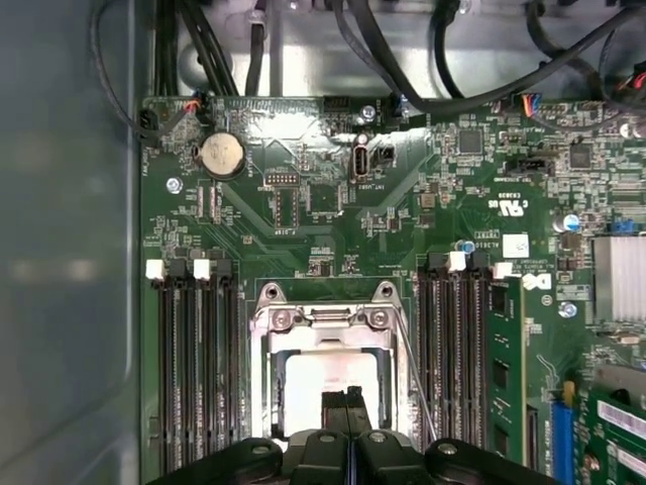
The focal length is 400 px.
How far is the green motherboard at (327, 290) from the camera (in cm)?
19.8
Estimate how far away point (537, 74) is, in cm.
19.0
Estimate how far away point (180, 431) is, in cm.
18.7
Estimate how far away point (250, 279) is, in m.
0.193
